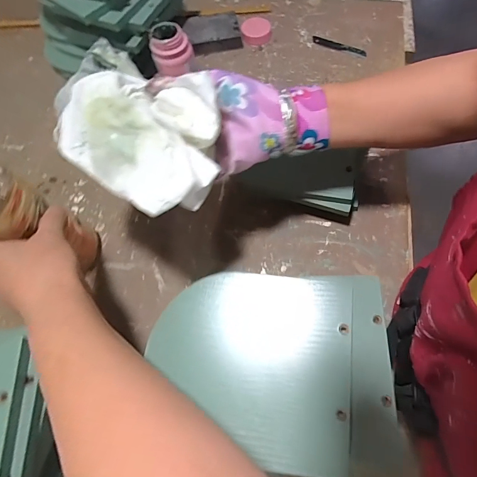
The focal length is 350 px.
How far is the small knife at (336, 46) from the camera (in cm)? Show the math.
Edge pixels: (312, 39), (366, 55)
Real size across the line of sight ≈ 9.7 cm
Size in pixels = sqrt((366 - 312)^2 + (55 - 39)^2) = 56 px
Depth = focal length * real size / size in pixels = 350 * 9.7 / 56 = 60.6 cm
